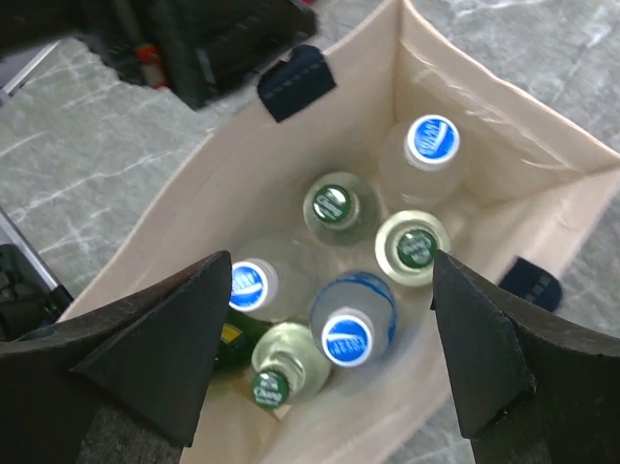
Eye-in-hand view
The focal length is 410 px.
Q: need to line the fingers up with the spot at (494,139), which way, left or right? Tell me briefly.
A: My answer: right.
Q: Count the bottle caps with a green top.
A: There are three green-topped caps.
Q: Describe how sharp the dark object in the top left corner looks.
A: Blurry and out of focus
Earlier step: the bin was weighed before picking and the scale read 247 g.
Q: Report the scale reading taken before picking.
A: 247 g
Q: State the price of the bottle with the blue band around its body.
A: Can't tell from the photo
